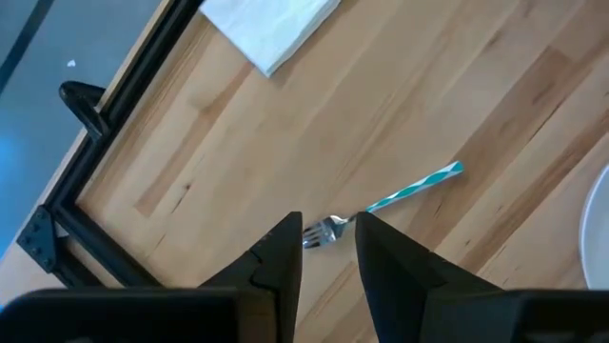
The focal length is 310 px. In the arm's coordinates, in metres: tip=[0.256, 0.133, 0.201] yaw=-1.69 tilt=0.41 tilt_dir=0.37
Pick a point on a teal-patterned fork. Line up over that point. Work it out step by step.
Teal-patterned fork: pixel (322, 233)
Spot straight below the gripper: (359, 194)
Error right in the image ≈ -0.038 m
Error up in the image ≈ -0.042 m
Image right, in the arm's axes = (cos(yaw), sin(yaw)) = (cos(-1.69), sin(-1.69)) = (-0.119, -0.993)
Image up, in the arm's axes = (-sin(yaw), cos(yaw)) = (0.993, -0.119)
Move = error right * image right + error up * image up = -0.038 * (-0.119, -0.993) + (-0.042) * (0.993, -0.119) = (-0.037, 0.043) m
Goal = tip + move = (0.256, 0.133) + (-0.037, 0.043) = (0.219, 0.176) m
Length of the move = sqrt((-0.037)^2 + 0.043^2) = 0.057 m
Lined up before the move (within 0.02 m)? 0.057 >= 0.02, so no
